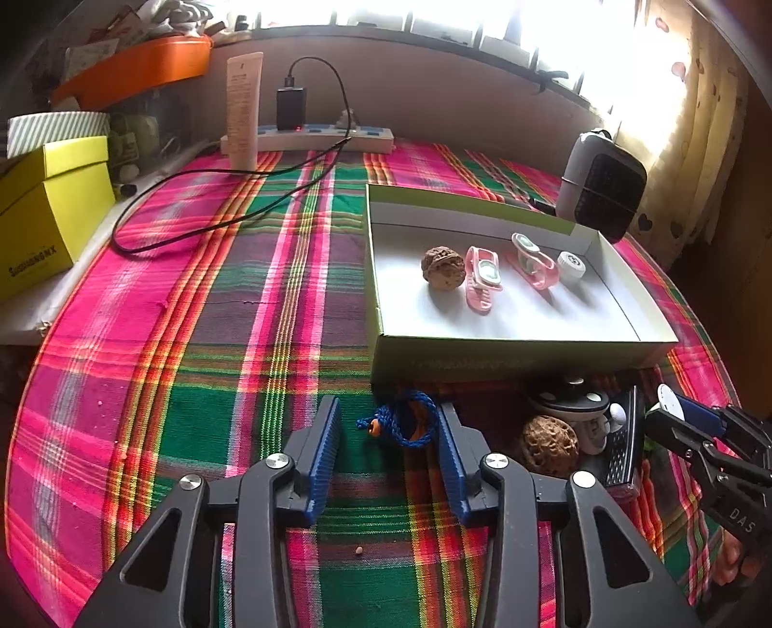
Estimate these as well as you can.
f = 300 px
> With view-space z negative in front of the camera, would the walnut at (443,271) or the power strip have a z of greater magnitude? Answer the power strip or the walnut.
the power strip
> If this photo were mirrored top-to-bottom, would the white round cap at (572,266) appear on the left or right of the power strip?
right
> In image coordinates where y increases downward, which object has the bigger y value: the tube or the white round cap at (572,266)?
the white round cap
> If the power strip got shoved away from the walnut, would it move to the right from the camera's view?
no
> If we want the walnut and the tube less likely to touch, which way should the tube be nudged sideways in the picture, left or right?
left
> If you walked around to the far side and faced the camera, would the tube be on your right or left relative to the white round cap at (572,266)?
right
